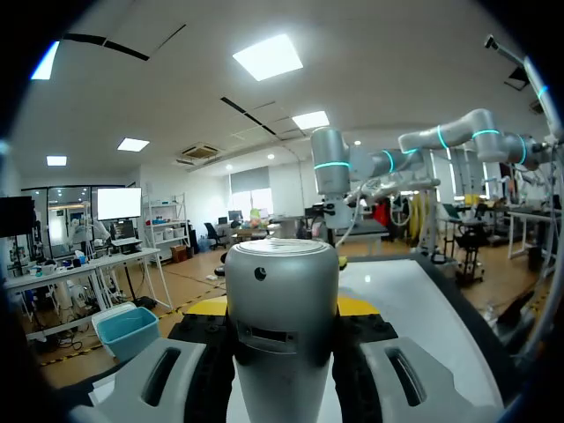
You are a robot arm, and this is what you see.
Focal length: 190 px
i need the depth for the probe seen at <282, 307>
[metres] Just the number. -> 0.066
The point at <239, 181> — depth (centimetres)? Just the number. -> 587.5
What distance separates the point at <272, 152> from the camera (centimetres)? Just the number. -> 465.7
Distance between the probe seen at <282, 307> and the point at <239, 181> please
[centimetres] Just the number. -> 612.8
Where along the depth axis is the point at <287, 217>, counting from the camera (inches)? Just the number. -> 209.7
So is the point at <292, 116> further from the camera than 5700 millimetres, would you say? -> no
